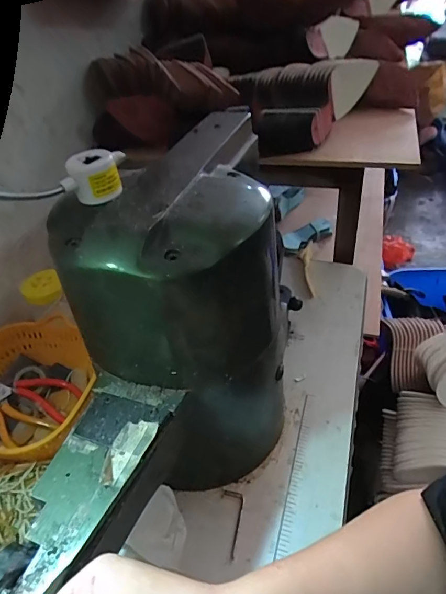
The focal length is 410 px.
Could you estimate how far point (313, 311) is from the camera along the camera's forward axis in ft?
2.25

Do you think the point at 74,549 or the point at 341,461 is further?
the point at 341,461

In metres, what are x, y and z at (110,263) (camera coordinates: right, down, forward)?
(-0.082, -0.025, 0.297)

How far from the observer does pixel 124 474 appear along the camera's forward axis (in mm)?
310

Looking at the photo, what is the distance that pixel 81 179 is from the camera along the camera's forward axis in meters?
0.33

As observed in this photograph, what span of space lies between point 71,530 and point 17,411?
0.29m

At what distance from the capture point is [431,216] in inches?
77.98

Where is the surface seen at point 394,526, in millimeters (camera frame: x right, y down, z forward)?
(127, 170, 300)

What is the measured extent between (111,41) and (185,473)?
73.8 centimetres

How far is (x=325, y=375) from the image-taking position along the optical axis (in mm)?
591

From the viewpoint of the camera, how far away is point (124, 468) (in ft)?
1.03

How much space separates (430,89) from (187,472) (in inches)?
82.23

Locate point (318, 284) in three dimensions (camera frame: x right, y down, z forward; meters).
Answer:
(0.170, -0.022, 0.723)

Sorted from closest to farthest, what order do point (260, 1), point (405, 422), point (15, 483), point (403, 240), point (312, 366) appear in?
point (15, 483) → point (312, 366) → point (260, 1) → point (405, 422) → point (403, 240)

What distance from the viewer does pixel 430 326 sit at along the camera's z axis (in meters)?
1.04

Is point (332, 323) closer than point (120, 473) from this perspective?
No

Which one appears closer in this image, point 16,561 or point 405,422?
point 16,561

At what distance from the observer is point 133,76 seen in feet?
2.30

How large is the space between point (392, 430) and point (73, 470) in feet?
2.56

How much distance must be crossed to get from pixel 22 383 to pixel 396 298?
1279mm

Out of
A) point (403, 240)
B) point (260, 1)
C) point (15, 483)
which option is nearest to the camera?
point (15, 483)

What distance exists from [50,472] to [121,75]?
2.161 ft

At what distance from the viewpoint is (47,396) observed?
0.59 metres
